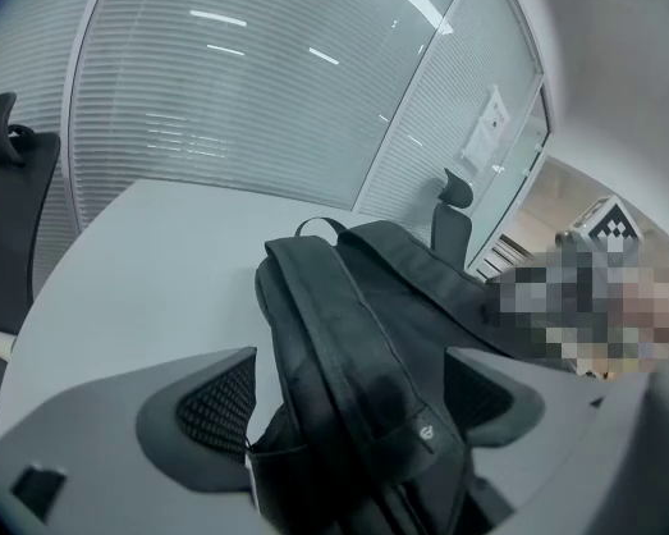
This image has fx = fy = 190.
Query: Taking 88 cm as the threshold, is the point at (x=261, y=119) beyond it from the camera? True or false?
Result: false
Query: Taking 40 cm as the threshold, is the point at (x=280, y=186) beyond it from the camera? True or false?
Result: true
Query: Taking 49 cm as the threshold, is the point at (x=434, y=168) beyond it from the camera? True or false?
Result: true
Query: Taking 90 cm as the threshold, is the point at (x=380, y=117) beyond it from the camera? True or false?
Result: false
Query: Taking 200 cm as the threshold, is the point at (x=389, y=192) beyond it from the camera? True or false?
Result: false
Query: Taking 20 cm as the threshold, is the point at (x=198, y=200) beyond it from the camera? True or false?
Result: true
